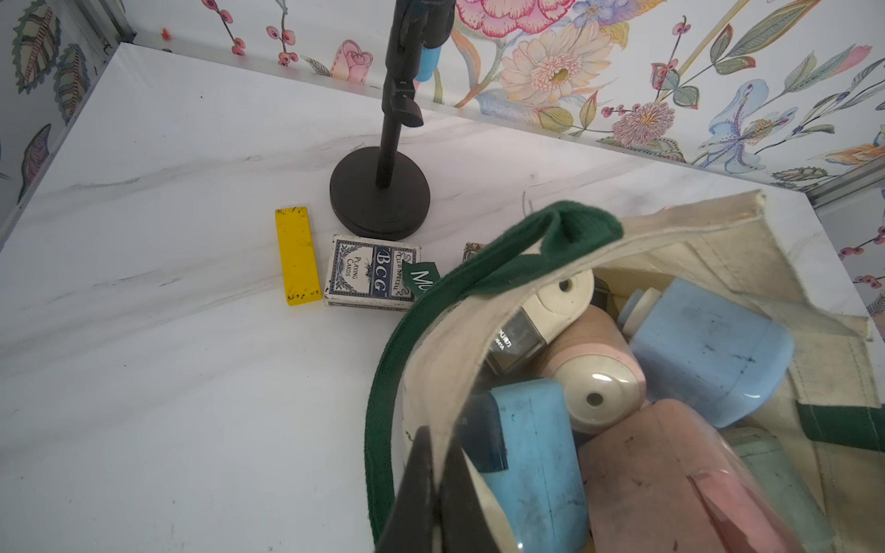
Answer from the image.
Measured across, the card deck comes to 3 in.
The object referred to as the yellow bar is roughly 4 in long.
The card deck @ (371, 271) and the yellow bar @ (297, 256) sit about 3 in from each other.
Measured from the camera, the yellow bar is 12 in away.
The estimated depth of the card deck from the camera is 12 in.
